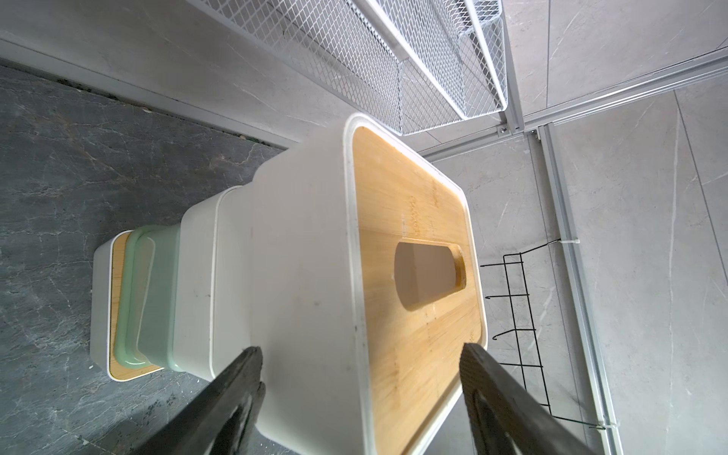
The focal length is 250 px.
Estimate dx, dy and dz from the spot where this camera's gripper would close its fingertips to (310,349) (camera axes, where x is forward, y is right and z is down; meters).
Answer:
(-0.004, -0.019, -0.006)

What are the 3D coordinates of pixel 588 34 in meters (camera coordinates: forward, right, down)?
(0.380, 0.336, -0.256)

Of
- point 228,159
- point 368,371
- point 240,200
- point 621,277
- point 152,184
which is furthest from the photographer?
point 621,277

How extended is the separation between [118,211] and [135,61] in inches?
7.10

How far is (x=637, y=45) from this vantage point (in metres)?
0.418

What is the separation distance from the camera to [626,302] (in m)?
0.537

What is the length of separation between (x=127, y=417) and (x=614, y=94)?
96.7cm

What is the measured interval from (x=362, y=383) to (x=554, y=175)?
69.6cm

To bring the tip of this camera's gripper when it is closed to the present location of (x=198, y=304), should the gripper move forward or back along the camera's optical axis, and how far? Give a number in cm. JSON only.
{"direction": "forward", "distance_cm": 6.9}

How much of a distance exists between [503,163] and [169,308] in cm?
73.6

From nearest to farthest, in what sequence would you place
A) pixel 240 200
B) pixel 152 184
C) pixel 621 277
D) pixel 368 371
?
1. pixel 368 371
2. pixel 240 200
3. pixel 152 184
4. pixel 621 277

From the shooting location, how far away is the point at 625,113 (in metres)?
0.548

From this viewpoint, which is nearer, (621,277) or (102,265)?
(102,265)

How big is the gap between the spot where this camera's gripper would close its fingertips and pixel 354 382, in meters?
0.017

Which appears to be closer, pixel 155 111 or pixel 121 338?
pixel 121 338

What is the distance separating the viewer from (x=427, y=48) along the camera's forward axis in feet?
0.691

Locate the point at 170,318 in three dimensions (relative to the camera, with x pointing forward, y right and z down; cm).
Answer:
(18.7, -14.2, 7.0)

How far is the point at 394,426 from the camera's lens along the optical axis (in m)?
0.088

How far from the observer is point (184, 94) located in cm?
39.3

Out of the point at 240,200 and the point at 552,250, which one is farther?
the point at 552,250

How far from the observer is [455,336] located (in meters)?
0.152

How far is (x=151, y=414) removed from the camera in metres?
0.311

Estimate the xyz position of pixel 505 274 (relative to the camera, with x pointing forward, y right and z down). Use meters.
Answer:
(0.662, 0.368, 0.138)

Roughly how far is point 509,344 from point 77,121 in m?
0.889

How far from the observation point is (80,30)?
0.923 feet

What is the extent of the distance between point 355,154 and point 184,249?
0.538 ft

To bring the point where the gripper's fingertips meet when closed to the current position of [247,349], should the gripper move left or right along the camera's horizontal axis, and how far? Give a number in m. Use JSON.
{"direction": "left", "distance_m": 0.041}
